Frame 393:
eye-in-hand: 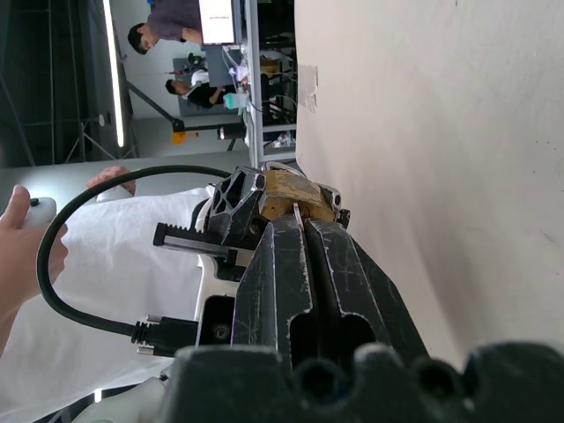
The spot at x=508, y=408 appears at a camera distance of 1.7 inches.
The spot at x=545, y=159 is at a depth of 5.1 inches.
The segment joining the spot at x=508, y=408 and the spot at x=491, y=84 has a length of 6.0 inches.
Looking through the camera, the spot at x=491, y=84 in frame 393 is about 6.0 inches away.
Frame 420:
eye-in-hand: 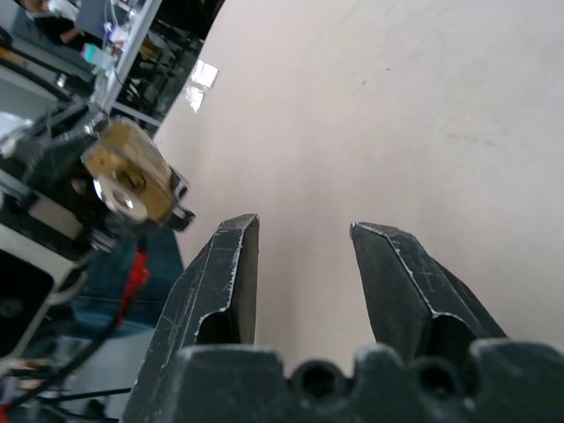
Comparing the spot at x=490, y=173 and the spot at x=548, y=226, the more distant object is the spot at x=490, y=173.
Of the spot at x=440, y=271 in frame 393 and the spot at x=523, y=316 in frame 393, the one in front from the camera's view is the spot at x=523, y=316 in frame 393.
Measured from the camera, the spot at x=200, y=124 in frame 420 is 16.5 inches away.
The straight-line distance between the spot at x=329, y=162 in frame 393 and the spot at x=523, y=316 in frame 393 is 11.2 inches.
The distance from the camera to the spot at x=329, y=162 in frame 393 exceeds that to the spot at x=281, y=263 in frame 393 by 13.3 inches.
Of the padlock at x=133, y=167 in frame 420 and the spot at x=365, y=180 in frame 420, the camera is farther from the spot at x=365, y=180 in frame 420.
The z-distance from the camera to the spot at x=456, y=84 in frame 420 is 6.5 inches.
